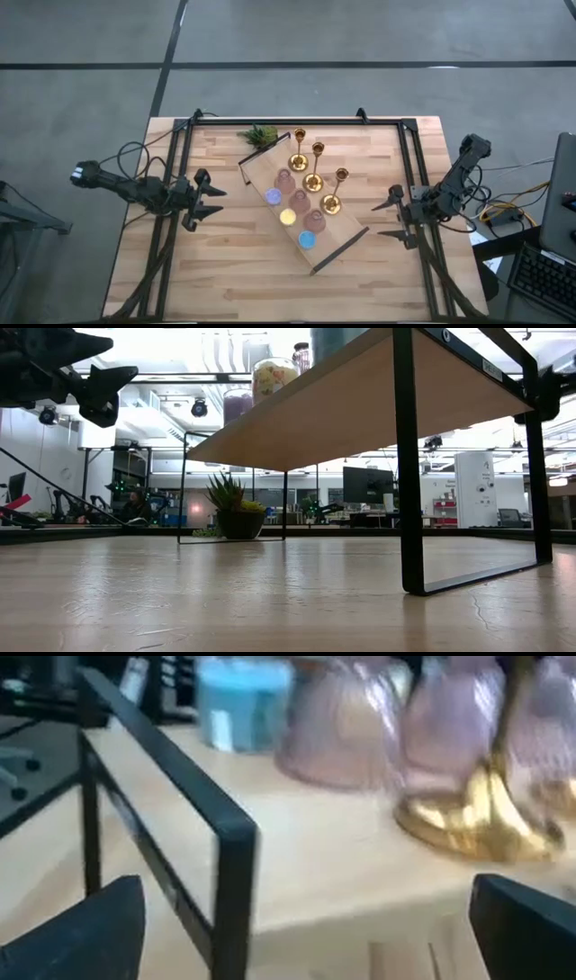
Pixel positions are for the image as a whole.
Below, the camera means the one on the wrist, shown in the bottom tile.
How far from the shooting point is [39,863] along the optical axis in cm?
44.2

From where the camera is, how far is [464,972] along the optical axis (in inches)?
15.12

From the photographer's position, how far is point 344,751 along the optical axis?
0.824 feet

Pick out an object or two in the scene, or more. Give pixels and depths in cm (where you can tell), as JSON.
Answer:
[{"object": "gold candlesticks", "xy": [474, 824], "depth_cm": 21.1}, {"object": "pink glass cups", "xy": [461, 704]}]

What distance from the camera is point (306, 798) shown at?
0.789 feet

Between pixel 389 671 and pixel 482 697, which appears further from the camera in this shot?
pixel 482 697

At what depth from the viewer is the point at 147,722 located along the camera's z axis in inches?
7.85

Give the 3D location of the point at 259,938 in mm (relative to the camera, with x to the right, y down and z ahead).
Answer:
(-8, 33, 150)

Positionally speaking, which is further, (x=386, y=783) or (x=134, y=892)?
(x=386, y=783)

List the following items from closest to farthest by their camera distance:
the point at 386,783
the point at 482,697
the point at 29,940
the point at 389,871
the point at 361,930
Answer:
the point at 29,940
the point at 361,930
the point at 389,871
the point at 386,783
the point at 482,697

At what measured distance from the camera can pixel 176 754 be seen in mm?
171

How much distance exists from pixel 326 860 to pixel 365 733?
0.279 ft

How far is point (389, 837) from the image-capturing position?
0.212m

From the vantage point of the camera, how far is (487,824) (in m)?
0.210

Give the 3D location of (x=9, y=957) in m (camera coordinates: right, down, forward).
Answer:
(-0.036, 0.018, 0.071)

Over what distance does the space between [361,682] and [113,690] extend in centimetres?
11.2

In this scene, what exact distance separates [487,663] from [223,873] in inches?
9.04

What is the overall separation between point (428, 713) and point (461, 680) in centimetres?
2.5
